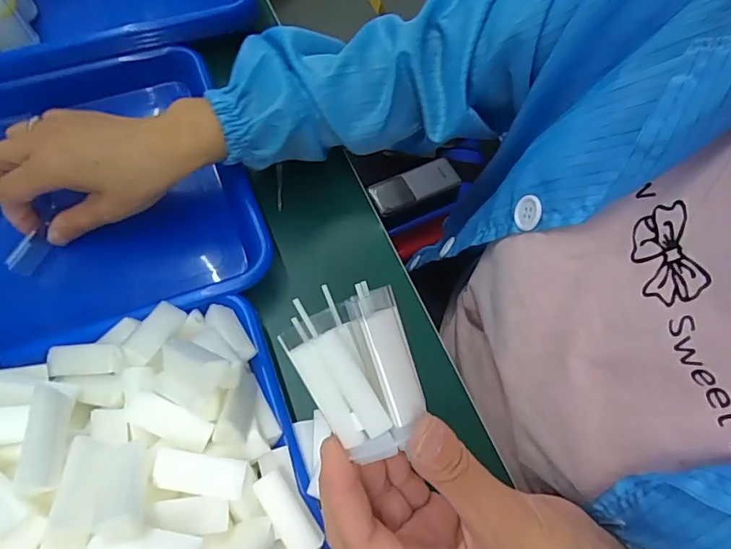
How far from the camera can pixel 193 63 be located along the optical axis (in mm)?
429

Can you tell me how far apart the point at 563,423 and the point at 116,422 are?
244 mm

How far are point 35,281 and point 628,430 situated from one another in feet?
1.261

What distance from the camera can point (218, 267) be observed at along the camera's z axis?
16.04 inches

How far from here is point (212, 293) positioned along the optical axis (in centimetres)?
32.6

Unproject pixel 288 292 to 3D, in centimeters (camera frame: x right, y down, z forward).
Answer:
(-5.9, 1.4, 37.3)

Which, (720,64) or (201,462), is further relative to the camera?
(201,462)

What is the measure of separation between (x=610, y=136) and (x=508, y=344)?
0.419 feet

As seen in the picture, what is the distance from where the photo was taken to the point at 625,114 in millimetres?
224

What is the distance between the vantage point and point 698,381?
0.656 ft

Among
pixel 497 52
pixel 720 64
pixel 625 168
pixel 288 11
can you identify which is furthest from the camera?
pixel 288 11

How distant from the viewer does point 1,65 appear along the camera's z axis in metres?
0.394

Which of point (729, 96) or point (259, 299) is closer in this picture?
point (729, 96)

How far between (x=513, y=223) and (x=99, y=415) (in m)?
0.260

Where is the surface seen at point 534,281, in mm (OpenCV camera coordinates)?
(94, 4, 270)

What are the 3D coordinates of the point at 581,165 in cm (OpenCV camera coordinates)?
(10.9, -5.5, 24.4)

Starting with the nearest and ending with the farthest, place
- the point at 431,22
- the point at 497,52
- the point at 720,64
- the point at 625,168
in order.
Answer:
1. the point at 720,64
2. the point at 625,168
3. the point at 497,52
4. the point at 431,22

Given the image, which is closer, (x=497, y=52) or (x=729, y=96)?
(x=729, y=96)

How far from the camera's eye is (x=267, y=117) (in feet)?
1.060

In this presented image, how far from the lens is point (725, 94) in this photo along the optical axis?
180 millimetres

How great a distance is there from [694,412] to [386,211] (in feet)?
1.571

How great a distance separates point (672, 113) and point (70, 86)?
17.42 inches

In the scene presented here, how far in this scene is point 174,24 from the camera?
0.414 m
